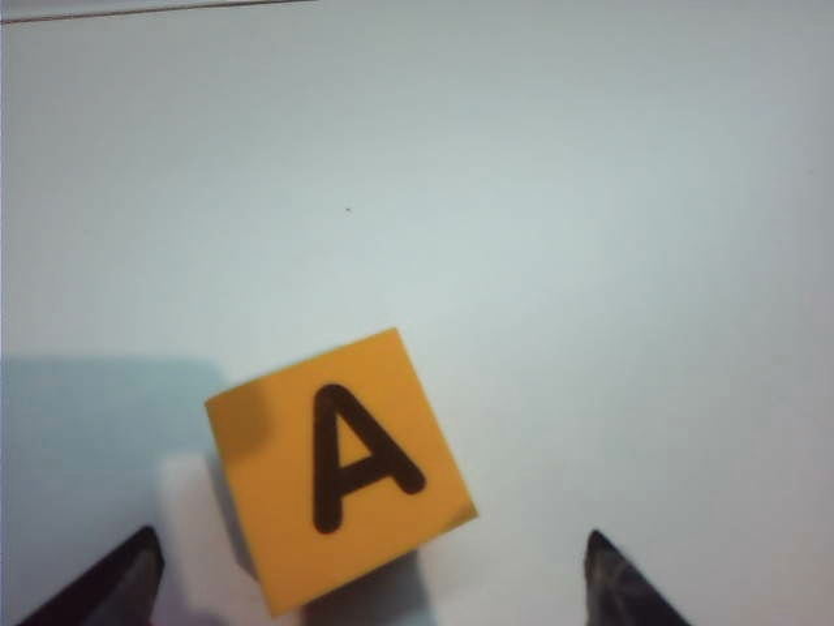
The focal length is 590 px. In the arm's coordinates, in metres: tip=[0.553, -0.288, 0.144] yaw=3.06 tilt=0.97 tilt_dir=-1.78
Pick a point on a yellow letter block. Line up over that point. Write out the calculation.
Yellow letter block: at (340, 468)
Where the gripper would land: (352, 565)
Error right in the image: about -0.005 m
Error up in the image: about 0.020 m
Image right, in the arm's axes = (cos(yaw), sin(yaw)) = (cos(3.06), sin(3.06)) = (-0.997, 0.082)
Image up, in the arm's axes = (-sin(yaw), cos(yaw)) = (-0.082, -0.997)
Move = error right * image right + error up * image up = -0.005 * (-0.997, 0.082) + 0.020 * (-0.082, -0.997) = (0.003, -0.020) m
New position = tip + move = (0.553, -0.288) + (0.003, -0.020) = (0.556, -0.308) m
Length of the move = sqrt(0.003^2 + (-0.020)^2) = 0.02022 m
Lined up before the move (within 0.02 m)? 0.02022 >= 0.02, so no
